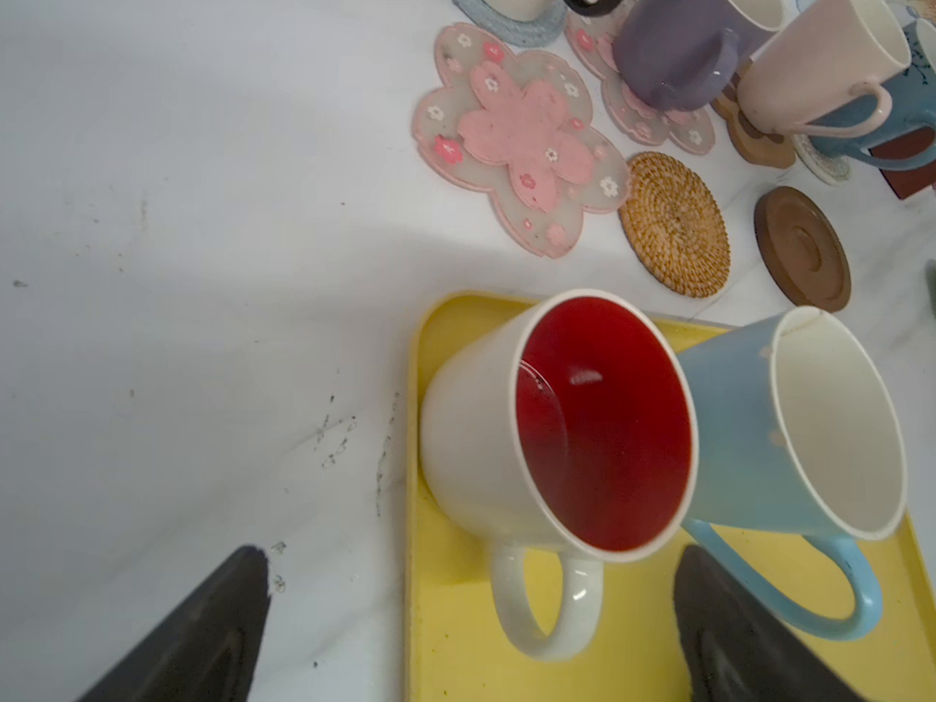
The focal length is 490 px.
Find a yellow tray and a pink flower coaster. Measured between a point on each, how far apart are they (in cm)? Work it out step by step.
Yellow tray: pixel (486, 695), depth ~ 19.6 cm
Pink flower coaster: pixel (504, 136), depth ~ 30.3 cm
Difference across the image ~ 24.4 cm
Depth difference = 30.3 - 19.6 = 10.7 cm
Distance = sqrt(difference across the image**2 + depth difference**2) = sqrt(24.4**2 + 10.7**2) = 26.6 cm
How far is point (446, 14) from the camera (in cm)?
31.7
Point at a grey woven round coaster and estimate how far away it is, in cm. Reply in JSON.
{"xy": [533, 33], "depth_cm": 34.5}
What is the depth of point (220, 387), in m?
0.190
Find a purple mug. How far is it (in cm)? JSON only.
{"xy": [706, 12], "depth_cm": 31.6}
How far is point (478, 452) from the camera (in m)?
0.163
